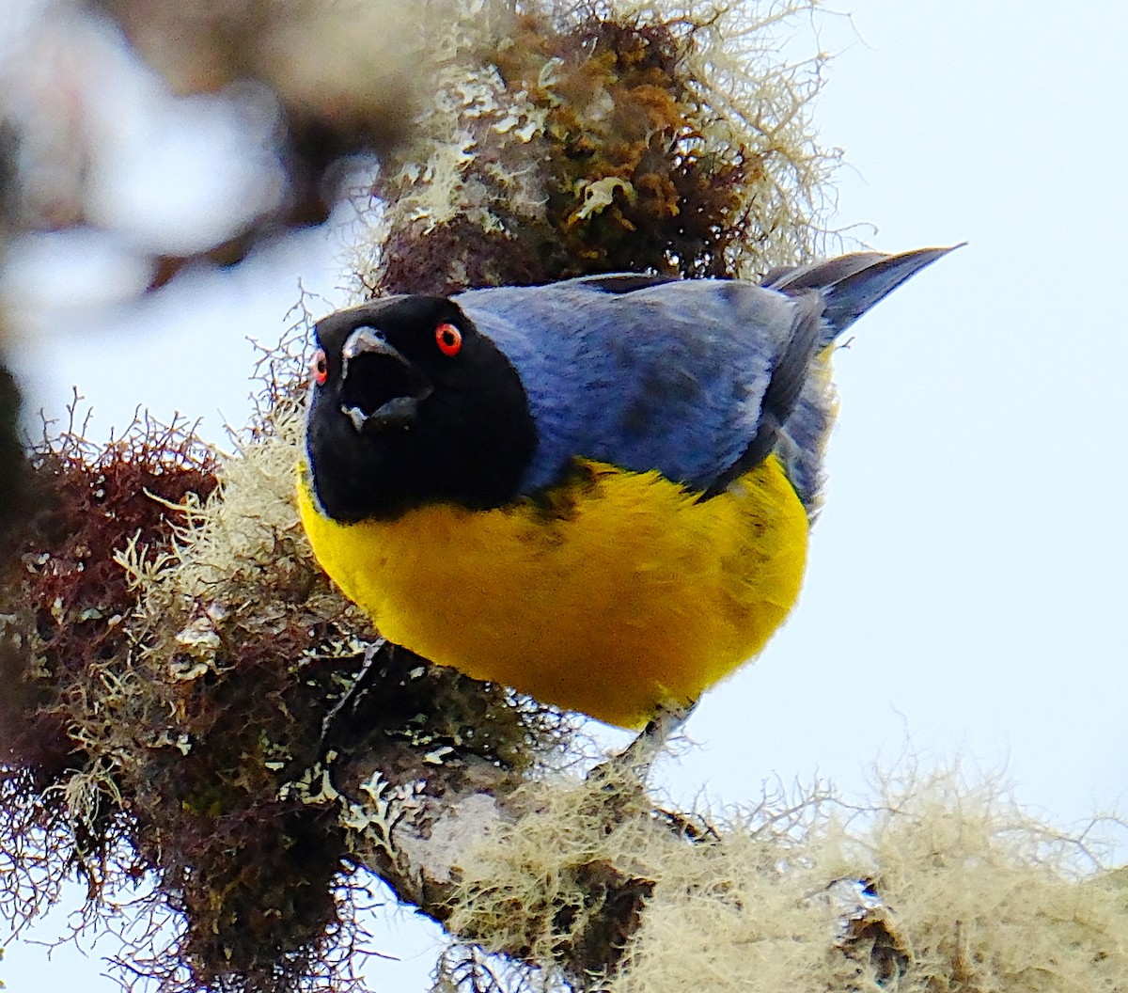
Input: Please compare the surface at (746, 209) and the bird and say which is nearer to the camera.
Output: The bird.
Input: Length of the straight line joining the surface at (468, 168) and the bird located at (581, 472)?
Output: 8.5 centimetres.
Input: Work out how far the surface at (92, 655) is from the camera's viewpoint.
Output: 38.8 centimetres.
